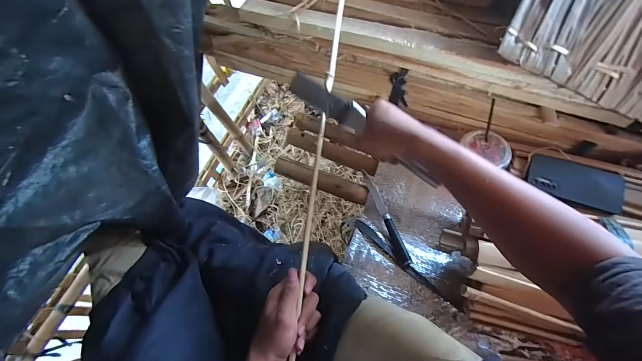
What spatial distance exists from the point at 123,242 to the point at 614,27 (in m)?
0.938

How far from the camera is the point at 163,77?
0.454m

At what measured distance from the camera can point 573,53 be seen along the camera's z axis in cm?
49.4

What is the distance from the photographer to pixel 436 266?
1.900ft

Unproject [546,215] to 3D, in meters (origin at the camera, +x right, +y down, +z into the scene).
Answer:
(0.235, 0.037, 0.309)

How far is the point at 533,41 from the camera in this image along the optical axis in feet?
1.616

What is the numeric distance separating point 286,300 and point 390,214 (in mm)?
325

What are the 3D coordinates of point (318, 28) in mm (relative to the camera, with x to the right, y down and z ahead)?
(-6, -315, 613)

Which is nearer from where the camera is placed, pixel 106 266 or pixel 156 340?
pixel 156 340

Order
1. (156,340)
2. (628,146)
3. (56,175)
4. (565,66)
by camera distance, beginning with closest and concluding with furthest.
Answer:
(156,340)
(56,175)
(565,66)
(628,146)

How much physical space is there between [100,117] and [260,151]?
0.865 metres

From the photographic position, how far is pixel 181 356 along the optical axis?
397 mm

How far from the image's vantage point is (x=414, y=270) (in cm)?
57.6

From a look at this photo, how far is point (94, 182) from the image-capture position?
47.3 cm

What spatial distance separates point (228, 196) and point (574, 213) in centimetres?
109.1

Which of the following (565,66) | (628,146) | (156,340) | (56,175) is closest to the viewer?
(156,340)

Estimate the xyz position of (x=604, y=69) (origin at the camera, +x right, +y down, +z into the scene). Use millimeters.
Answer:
(474, -185, 495)

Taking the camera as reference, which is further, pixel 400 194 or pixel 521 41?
pixel 400 194

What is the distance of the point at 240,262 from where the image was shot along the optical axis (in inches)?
20.78

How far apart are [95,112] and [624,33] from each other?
2.769 ft

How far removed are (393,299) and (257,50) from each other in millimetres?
642

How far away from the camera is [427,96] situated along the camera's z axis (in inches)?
25.85

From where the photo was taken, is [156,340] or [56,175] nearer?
[156,340]
